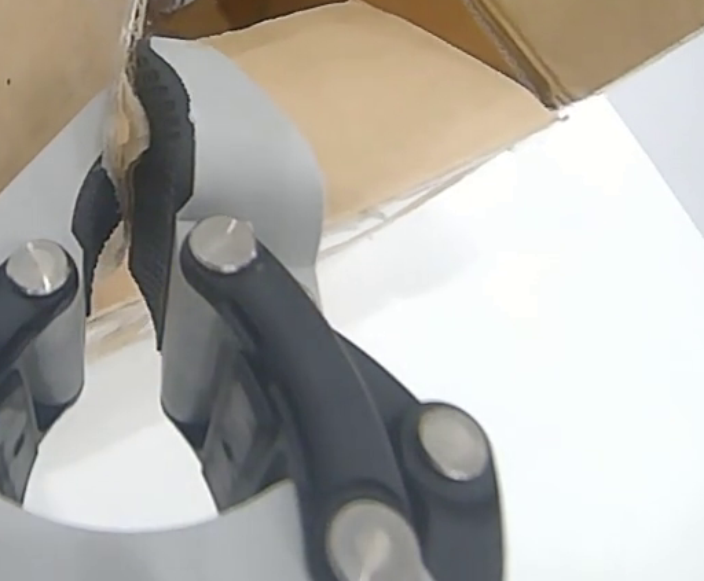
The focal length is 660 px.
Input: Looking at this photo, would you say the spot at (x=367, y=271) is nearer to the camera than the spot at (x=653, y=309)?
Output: Yes.
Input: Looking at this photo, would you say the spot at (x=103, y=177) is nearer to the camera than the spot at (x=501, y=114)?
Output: Yes.
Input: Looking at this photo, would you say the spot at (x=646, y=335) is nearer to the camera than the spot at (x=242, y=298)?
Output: No.
